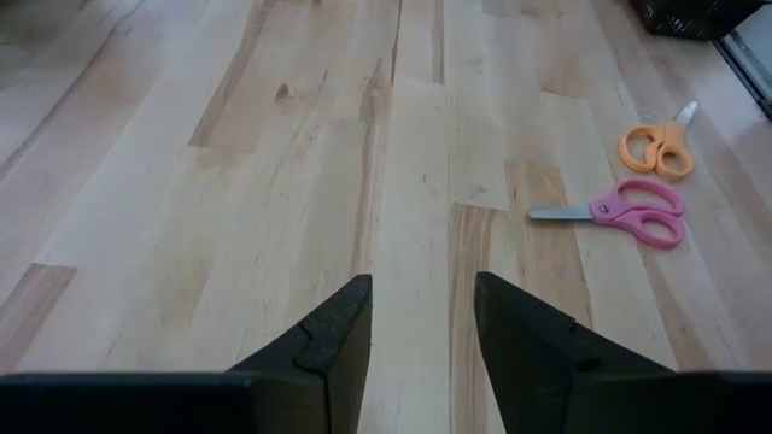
Operator: Determine, in the wrist camera frame, whether the TCP must shift up or down to point straight at the orange scissors near 666,134.
Robot: The answer is up.
Operator: How far in the gripper's pointing direction does the orange scissors near 666,134 lie beyond the fingertips?
Robot: Something like 23.0 centimetres.
Operator: How far across, left or right, is the orange scissors near 666,134 from the jaws?
Robot: Roughly 21.9 centimetres right.
Operator: Determine the left-right offset of the pink scissors near 609,211 from the fingertips.
Robot: That's 13.9 centimetres right.
